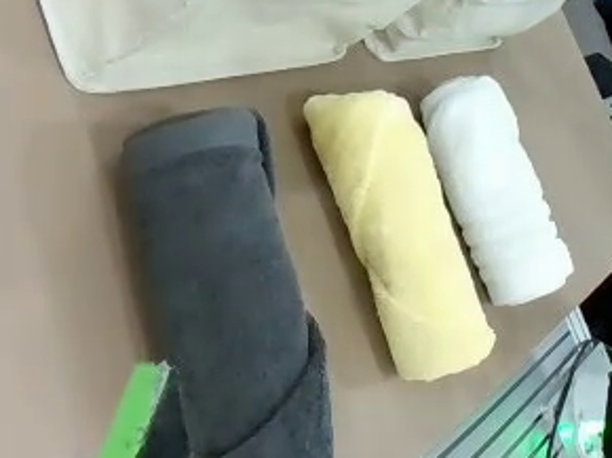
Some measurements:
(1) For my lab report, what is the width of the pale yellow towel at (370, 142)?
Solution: about 7.1 cm
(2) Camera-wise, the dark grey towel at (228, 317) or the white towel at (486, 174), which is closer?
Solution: the dark grey towel
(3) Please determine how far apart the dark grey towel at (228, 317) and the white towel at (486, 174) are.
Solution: about 33.4 cm
